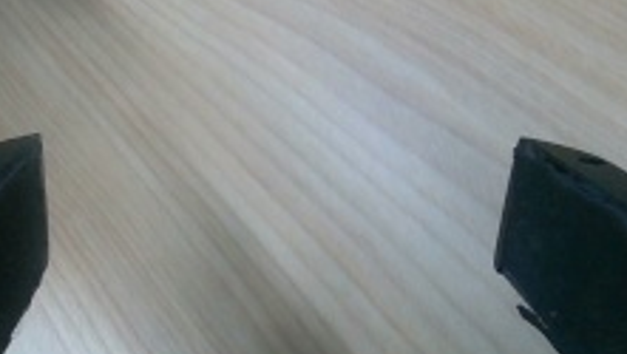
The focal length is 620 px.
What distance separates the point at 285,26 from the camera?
0.190 meters

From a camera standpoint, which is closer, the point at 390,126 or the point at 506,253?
the point at 506,253

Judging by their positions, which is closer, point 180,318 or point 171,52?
point 180,318

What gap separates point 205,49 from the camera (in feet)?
0.617

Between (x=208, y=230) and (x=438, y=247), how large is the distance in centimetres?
5.7

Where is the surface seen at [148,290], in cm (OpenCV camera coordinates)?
(-4.2, 2.9, 15.4)

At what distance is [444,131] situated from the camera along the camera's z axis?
17.0cm

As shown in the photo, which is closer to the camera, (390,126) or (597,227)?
(597,227)

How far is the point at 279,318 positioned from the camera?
150 mm

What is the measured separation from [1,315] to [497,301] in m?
0.110

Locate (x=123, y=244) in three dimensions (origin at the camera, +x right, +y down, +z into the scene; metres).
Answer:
(-0.051, 0.018, 0.160)

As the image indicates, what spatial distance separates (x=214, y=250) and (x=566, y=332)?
9.0cm

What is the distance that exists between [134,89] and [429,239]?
9.6 centimetres

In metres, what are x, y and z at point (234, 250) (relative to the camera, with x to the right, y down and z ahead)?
(-0.021, 0.019, 0.158)

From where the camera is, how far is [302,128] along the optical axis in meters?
0.173

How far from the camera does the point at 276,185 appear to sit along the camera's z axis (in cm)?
16.5

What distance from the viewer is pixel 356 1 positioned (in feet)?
0.633

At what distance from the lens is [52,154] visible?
0.573 feet

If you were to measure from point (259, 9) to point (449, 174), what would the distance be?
7.9 centimetres

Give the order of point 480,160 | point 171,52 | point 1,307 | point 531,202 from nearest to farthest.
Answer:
point 1,307 → point 531,202 → point 480,160 → point 171,52

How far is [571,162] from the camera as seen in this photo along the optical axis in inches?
3.59

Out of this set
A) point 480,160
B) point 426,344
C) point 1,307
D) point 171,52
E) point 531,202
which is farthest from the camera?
point 171,52
